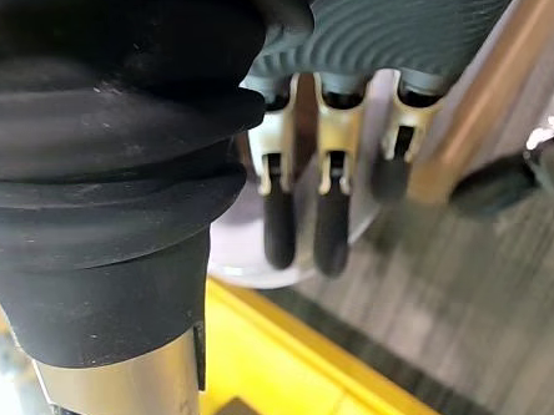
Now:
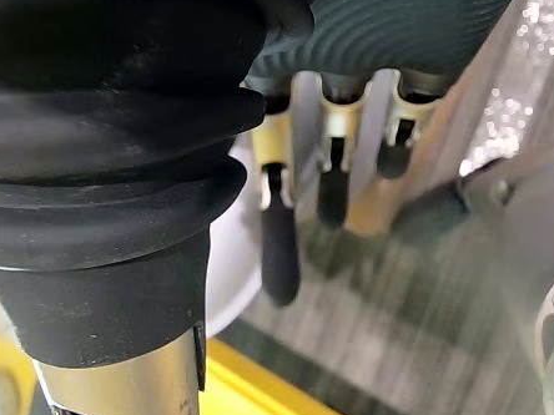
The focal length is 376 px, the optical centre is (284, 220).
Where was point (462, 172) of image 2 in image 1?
[530, 143]
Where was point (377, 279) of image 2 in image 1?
[429, 252]
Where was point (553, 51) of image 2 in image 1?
out of view
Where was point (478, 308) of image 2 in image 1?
[538, 286]
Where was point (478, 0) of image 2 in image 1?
on the gripper
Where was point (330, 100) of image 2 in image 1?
on the gripper
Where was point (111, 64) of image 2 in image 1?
on the gripper
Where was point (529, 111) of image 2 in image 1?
out of view
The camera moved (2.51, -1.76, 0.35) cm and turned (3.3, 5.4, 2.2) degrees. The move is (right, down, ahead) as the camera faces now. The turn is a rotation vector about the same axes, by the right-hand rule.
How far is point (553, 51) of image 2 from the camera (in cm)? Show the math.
In image 1: out of view, so can't triangulate
Depth by eye ≈ 48.9 cm
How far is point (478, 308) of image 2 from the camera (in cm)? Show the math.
In image 1: (538, 286)
Lens distortion: small
With the camera's turn undone = (538, 286) rotated by (-3.3, -5.4, -2.2) degrees = (494, 295)
Disparity in x = 494 - 478 = 16 px
Pixels from centre = 494 - 284 = 210 px
Depth = (focal length · move right - pixels from centre · move ahead) / disparity = (376 · 2.51 - 210 · 0.35) / 16 = (943.76 - 73.5) / 16 = 870.26 / 16 = 54.4 cm
